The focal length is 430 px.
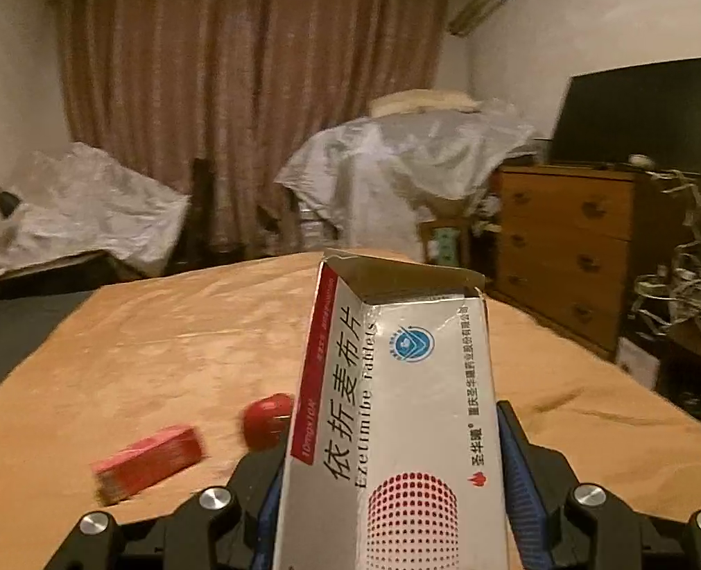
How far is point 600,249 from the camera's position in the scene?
3.977ft

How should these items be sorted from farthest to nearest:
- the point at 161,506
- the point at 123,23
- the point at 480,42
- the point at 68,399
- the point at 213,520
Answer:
1. the point at 480,42
2. the point at 123,23
3. the point at 68,399
4. the point at 161,506
5. the point at 213,520

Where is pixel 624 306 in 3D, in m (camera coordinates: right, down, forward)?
(0.846, 0.058, 1.118)

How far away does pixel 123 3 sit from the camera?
78.91 inches

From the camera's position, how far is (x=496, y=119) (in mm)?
2133

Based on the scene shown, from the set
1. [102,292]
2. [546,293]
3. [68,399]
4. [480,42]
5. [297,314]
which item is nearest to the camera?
[68,399]

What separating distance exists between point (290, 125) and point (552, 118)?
5.030ft

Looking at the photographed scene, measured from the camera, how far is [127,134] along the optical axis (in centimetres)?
226.3

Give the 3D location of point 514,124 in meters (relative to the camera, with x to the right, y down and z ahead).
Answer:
(0.867, -0.894, 2.078)

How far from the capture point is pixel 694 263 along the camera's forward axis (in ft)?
3.198

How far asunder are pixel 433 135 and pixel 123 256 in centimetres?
162.4

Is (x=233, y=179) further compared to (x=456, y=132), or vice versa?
(x=233, y=179)

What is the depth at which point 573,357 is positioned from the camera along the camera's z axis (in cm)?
58.2

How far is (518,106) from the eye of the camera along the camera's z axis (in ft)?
7.187

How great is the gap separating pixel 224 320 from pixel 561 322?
1199 millimetres

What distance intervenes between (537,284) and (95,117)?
266.3 centimetres

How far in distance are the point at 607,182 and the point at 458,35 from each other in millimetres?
2129

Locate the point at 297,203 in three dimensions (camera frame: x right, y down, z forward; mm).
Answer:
(-312, -468, 2403)

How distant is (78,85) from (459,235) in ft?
8.376

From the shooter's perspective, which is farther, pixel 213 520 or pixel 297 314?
pixel 297 314

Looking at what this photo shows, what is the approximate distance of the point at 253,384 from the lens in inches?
23.87

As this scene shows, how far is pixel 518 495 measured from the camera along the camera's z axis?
0.078 meters

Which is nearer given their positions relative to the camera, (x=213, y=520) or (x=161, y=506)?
(x=213, y=520)
